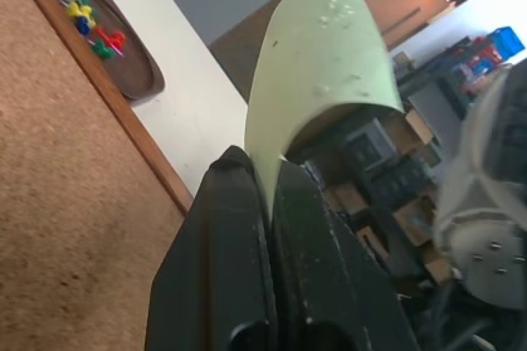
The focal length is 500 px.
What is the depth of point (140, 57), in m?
0.345
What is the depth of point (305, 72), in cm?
8.0
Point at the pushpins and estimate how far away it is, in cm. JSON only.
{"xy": [83, 25], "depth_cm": 26.7}
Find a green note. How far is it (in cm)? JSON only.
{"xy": [321, 79], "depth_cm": 7.8}
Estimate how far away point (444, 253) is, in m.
0.238
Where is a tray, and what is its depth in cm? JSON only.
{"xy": [121, 59], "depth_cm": 30.5}
